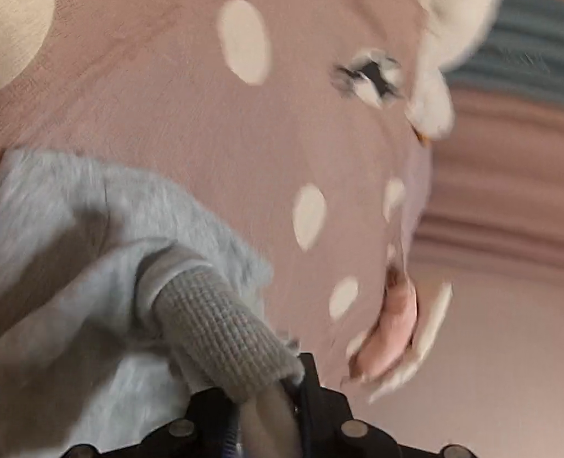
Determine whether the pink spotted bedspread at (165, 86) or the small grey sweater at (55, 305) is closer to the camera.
the small grey sweater
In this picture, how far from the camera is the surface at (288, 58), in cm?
28.1cm
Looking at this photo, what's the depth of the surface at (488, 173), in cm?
116.8cm
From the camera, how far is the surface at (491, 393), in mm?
1083mm
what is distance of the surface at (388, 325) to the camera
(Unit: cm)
63.0cm
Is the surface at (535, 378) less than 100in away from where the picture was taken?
yes
